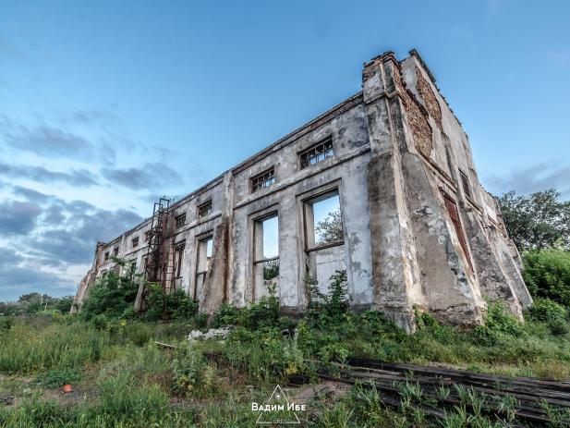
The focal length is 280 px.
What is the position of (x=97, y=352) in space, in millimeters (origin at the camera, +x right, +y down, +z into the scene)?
(-3354, 2475, 4966)

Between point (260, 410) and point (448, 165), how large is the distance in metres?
10.6

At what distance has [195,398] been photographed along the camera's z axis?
311cm

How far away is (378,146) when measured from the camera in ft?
23.8

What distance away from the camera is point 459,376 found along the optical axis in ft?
10.3

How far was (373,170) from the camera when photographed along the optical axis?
23.1ft

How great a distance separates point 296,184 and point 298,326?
4.58 m

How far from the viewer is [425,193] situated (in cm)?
676

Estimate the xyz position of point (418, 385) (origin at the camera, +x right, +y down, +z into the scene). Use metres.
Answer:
(1.28, 1.64, 2.73)

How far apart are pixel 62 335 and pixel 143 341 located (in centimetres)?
169

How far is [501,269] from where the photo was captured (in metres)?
7.63

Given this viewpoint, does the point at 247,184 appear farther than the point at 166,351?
Yes

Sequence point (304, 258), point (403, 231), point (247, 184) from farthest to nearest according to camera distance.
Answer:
point (247, 184)
point (304, 258)
point (403, 231)

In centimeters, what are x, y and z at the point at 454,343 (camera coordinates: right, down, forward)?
(295, 226, 500)

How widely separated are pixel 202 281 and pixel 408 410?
1088cm

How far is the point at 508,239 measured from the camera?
48.9 feet

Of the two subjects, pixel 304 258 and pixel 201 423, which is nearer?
pixel 201 423

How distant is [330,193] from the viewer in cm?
833

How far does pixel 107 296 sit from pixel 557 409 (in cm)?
1482

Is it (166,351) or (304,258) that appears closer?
(166,351)

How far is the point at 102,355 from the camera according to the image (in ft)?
15.9

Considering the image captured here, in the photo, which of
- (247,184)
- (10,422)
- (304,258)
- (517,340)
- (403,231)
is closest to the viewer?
(10,422)

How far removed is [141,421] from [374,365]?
9.68 ft
